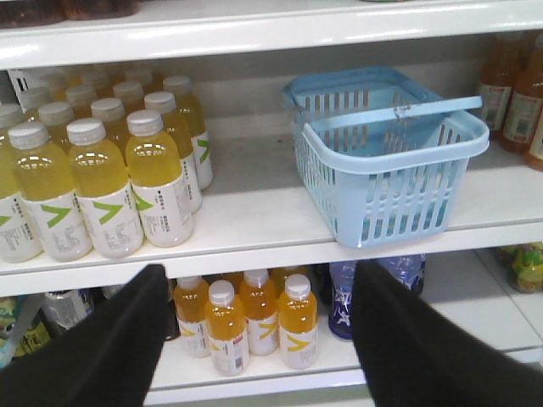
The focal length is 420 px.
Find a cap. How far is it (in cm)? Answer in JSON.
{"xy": [86, 131], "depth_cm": 47.0}
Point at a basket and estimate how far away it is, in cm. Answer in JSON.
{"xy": [385, 147], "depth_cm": 67.1}
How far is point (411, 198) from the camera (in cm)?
50.0
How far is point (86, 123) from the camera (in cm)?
48.1
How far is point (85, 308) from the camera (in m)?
0.720
